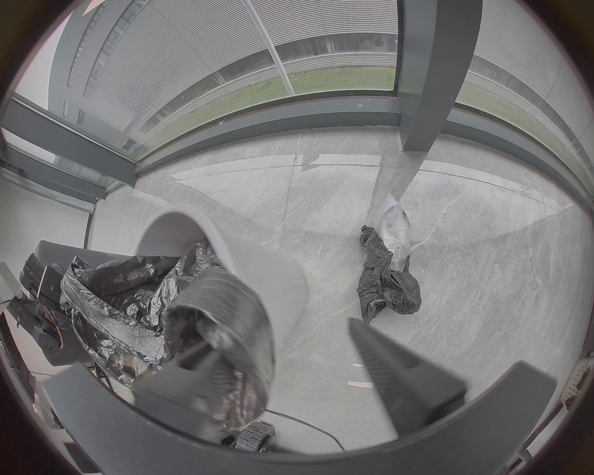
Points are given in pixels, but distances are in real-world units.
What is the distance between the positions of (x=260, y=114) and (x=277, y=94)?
0.251 feet

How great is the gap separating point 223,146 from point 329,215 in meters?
0.46

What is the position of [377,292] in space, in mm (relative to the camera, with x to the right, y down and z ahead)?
(122, 82, 222)

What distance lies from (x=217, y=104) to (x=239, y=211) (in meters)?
0.39

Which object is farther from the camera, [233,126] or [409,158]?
[233,126]

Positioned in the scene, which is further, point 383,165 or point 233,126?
point 233,126

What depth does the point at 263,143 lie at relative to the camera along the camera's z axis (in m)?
0.43

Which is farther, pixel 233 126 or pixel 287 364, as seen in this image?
pixel 233 126

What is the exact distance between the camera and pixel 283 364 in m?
0.31

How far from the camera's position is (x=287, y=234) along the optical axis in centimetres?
35.9

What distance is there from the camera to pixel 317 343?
0.968ft

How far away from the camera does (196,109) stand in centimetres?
42.9

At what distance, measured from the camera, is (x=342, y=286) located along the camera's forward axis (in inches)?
11.92

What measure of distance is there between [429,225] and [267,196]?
37.2 centimetres

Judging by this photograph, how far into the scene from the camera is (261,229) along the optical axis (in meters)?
0.38

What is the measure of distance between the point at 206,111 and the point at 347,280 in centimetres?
69.8

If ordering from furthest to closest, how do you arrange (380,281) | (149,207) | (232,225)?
1. (149,207)
2. (232,225)
3. (380,281)

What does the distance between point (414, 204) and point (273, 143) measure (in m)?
0.40

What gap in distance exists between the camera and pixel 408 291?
0.19 meters

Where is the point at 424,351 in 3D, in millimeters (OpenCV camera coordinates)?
(255, 226, 225)

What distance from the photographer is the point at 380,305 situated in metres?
0.24

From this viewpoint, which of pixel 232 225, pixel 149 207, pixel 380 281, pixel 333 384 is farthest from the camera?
pixel 149 207

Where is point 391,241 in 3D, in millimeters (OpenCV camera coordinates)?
(143, 5, 223)
